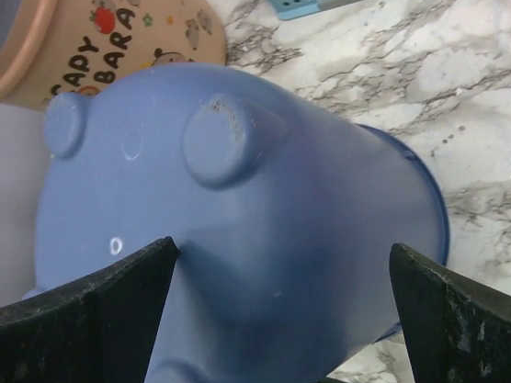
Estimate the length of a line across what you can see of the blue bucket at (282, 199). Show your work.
Real span ≈ 33.1 cm
Opposite edges: (37, 242), (448, 242)
Span in pixels = 448 - 37 = 411 px
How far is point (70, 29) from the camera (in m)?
0.308
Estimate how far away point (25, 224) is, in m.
0.706
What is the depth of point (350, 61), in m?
0.408
